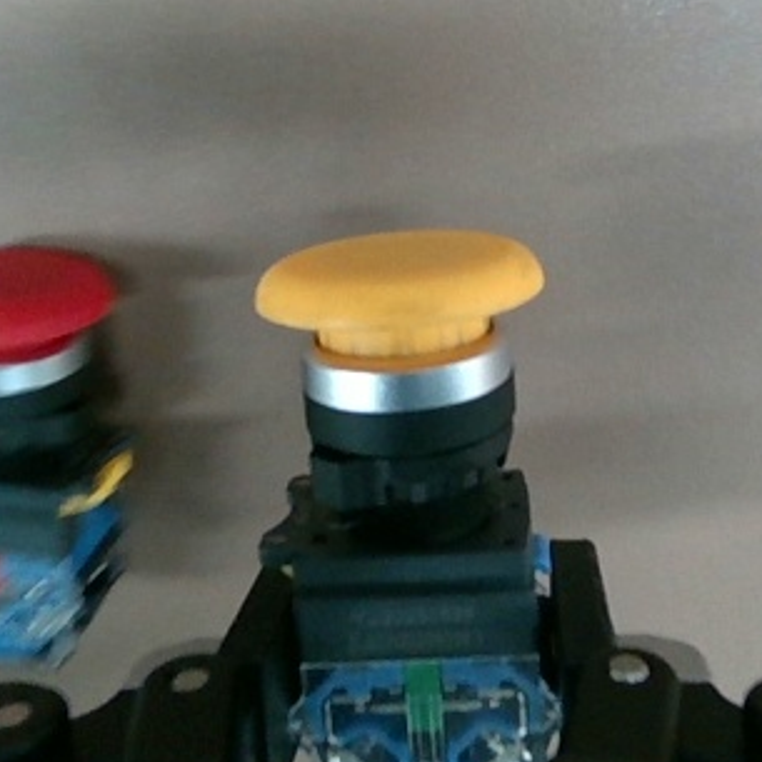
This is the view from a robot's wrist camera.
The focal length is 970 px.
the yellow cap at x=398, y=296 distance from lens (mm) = 129
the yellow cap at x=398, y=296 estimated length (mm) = 39
